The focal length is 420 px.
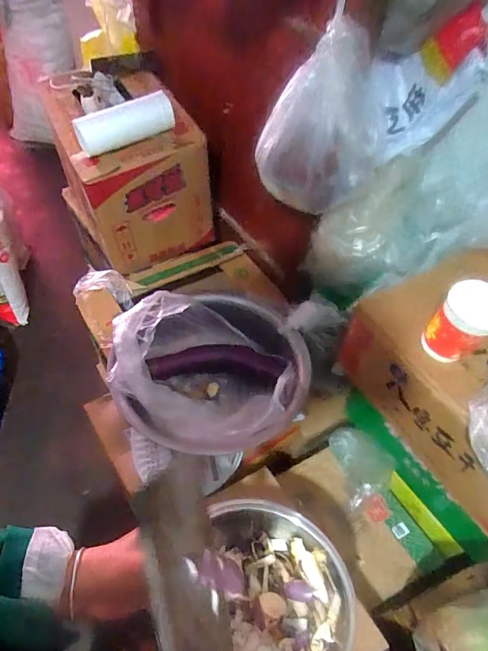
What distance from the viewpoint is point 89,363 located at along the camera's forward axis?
1.526m

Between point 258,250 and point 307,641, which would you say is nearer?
point 307,641

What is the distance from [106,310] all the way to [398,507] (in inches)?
29.27

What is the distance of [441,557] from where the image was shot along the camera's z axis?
68.9 cm

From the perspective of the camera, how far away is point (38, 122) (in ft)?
7.963

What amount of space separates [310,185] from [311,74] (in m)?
0.144

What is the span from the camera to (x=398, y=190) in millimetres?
749

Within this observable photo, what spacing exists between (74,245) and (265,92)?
1.184 metres

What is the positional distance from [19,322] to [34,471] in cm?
60.5

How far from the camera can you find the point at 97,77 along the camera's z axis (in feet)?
3.671

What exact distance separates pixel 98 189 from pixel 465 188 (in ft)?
2.250

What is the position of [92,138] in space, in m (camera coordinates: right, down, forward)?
(-0.317, -0.374, 0.920)

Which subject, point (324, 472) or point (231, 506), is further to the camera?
point (324, 472)

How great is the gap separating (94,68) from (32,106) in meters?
1.573

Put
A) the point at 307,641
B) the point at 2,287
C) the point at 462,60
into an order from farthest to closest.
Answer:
the point at 2,287 > the point at 462,60 > the point at 307,641

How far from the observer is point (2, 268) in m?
1.502

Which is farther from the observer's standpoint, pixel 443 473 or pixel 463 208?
pixel 463 208

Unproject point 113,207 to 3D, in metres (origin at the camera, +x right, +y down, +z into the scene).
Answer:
(-0.291, -0.250, 0.960)

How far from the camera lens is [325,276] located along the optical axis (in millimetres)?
926

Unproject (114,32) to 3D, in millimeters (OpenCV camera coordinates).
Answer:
(-343, -743, 1214)

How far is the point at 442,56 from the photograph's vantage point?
0.670 meters

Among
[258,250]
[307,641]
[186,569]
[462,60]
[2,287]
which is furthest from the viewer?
[2,287]

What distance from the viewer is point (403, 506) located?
2.461ft
